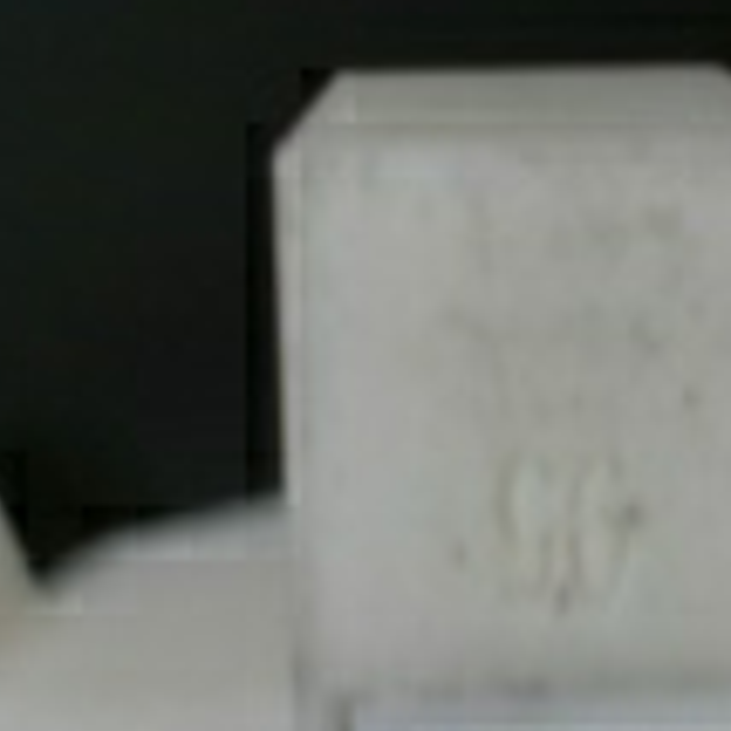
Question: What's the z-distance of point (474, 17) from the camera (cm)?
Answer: About 12.2 cm

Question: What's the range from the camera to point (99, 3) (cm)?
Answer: About 13.6 cm

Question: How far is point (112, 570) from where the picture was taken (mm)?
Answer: About 148 mm

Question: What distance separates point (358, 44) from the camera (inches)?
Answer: About 5.0 in

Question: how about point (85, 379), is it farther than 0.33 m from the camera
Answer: No

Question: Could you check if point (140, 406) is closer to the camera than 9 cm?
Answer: No

